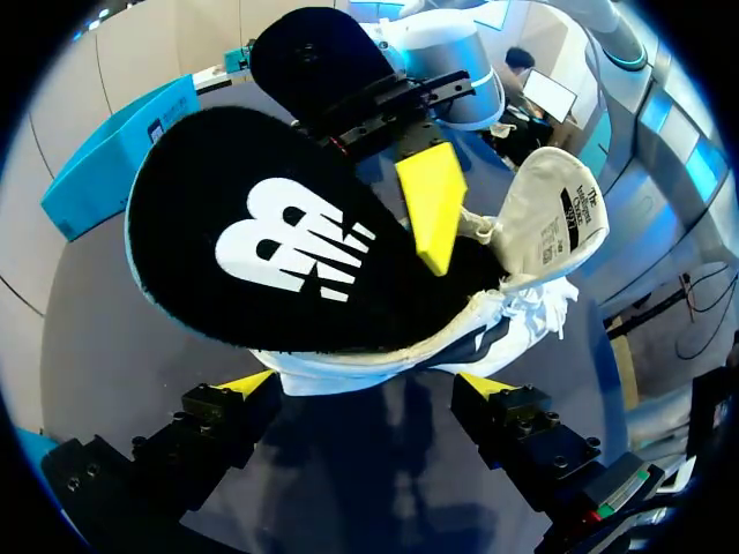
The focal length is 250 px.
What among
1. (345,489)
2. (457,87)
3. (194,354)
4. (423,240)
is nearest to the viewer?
(423,240)

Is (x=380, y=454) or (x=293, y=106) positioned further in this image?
(x=380, y=454)

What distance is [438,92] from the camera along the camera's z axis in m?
0.095

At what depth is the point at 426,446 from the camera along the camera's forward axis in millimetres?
161

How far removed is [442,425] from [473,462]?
5.0 centimetres

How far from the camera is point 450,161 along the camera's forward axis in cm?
7.5

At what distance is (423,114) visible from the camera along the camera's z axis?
0.292 ft

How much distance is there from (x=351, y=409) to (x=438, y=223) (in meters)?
0.158

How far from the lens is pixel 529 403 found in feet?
0.199

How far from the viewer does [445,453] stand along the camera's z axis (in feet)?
0.517

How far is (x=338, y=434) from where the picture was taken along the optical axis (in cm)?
16.1

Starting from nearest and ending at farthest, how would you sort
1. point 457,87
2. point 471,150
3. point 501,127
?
point 457,87, point 471,150, point 501,127

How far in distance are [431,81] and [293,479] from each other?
0.279 m

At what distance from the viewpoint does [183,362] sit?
16.7 cm

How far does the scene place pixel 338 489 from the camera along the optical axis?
0.137 metres

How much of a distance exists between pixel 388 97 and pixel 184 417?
0.157 m

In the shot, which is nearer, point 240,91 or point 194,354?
point 194,354

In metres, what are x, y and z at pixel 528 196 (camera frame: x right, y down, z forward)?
(0.088, -0.047, 0.107)

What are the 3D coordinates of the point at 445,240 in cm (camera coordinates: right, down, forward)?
(2.3, -1.3, 7.0)

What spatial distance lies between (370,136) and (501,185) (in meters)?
0.331

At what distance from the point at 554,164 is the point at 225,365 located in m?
0.265

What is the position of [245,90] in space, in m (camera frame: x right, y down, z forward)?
(-0.377, -0.593, 0.506)

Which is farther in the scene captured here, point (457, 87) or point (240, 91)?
point (240, 91)
